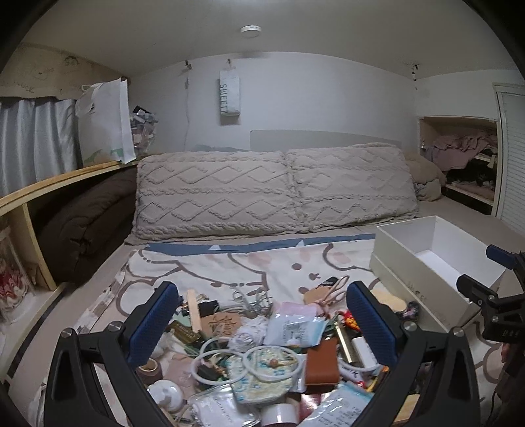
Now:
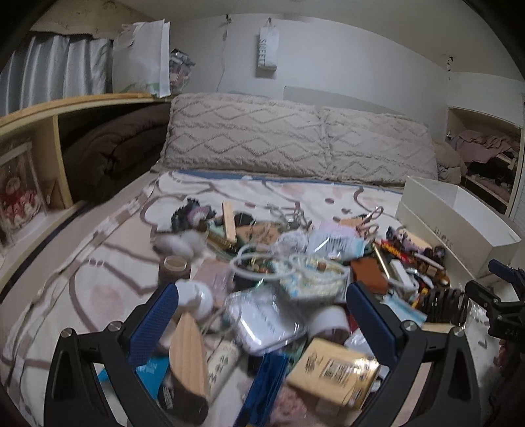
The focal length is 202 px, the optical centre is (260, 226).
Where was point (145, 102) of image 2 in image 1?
[111, 171]
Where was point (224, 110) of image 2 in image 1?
[187, 173]
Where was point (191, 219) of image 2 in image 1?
hidden
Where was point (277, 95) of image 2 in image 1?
[243, 142]
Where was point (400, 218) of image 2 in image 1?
[373, 269]
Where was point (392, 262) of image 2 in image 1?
[354, 340]
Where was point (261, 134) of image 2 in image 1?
[226, 195]
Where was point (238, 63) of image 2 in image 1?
[201, 112]
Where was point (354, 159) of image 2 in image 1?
[324, 203]
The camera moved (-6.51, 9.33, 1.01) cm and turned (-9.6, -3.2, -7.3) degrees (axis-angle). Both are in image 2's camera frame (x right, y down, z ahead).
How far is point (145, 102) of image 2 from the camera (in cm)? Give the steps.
Same point in image 1: (111, 171)
Lens distortion: too large to triangulate
Estimated depth: about 58.7 cm
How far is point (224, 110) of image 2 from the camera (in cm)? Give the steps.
Same point in image 1: (187, 173)
Lens distortion: too large to triangulate
Estimated depth: about 68.1 cm
